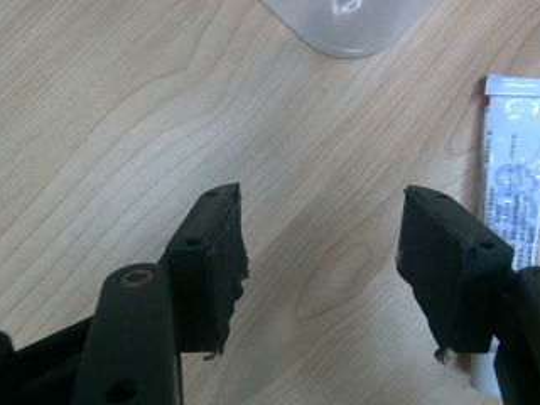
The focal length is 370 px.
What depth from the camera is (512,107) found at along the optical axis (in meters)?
0.146

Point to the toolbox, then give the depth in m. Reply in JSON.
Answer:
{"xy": [348, 24], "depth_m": 0.168}

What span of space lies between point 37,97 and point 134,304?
174mm

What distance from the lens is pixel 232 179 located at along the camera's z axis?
172 mm

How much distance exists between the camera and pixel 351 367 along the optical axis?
157 mm

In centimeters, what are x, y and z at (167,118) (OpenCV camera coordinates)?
(-4.9, -4.0, 17.9)

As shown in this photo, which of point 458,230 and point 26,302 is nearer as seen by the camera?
point 458,230

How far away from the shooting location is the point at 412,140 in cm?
16.0

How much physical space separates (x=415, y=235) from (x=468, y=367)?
9.5 centimetres

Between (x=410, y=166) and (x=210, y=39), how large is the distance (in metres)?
0.113

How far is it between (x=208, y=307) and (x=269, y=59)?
0.434 feet

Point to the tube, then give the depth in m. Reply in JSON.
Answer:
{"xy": [515, 181], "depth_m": 0.140}

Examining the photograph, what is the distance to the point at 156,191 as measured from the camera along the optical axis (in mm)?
177

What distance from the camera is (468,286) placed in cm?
7.2

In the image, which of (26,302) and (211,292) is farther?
(26,302)

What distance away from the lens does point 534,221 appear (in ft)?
0.443

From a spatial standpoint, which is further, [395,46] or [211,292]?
[395,46]

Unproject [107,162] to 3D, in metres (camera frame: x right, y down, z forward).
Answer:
(-0.079, -0.019, 0.183)

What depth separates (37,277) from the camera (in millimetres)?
184
